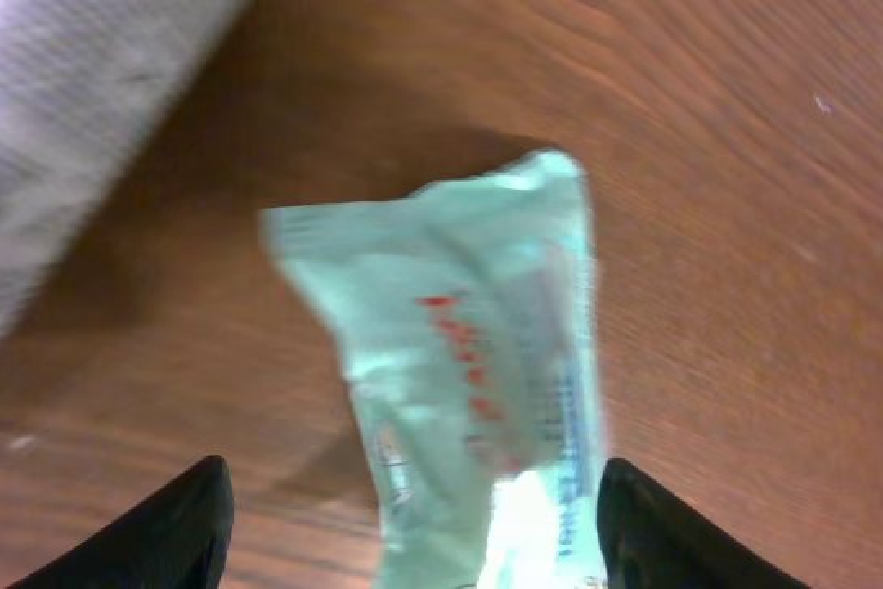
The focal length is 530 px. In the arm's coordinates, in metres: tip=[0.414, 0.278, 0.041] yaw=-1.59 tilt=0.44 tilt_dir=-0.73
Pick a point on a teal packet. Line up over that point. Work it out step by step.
Teal packet: pixel (457, 350)
Going straight down, the gripper lands at: (358, 408)
Gap right in the image ≈ 0.024 m
Gap up in the image ≈ 0.015 m
Image right, in the arm's axes = (cos(yaw), sin(yaw)) = (cos(-1.59), sin(-1.59)) = (-0.019, -1.000)
Image up, in the arm's axes = (-sin(yaw), cos(yaw)) = (1.000, -0.019)
Move = gap right × image right + gap up × image up = 0.024 × (-0.019, -1.000) + 0.015 × (1.000, -0.019) = (0.015, -0.024) m
Goal = tip + move = (0.414, 0.278) + (0.015, -0.024) = (0.429, 0.254) m
Length of the move = √(0.015² + (-0.024)²) = 0.028 m
Lined up already (within 0.02 m)? 0.028 ≥ 0.02, so no
